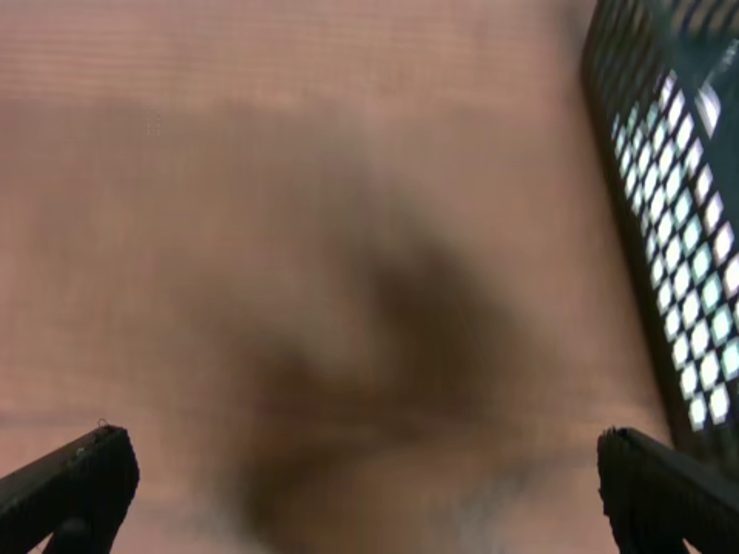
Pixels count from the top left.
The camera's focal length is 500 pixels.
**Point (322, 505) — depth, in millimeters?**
about 201 mm

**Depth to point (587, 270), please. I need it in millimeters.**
about 247 mm

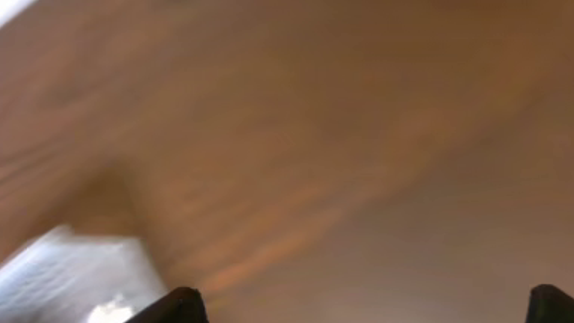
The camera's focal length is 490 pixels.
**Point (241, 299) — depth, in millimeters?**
about 413 mm

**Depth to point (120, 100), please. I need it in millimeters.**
about 466 mm

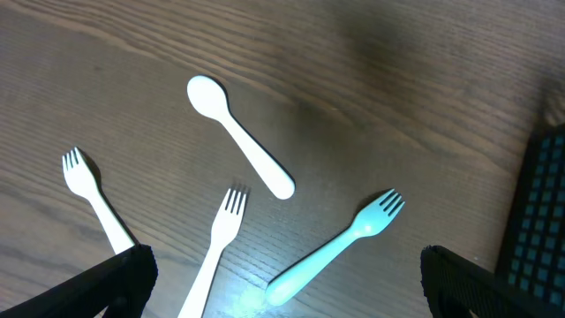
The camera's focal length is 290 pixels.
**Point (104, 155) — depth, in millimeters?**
about 300 mm

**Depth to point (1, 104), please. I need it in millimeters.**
about 315 mm

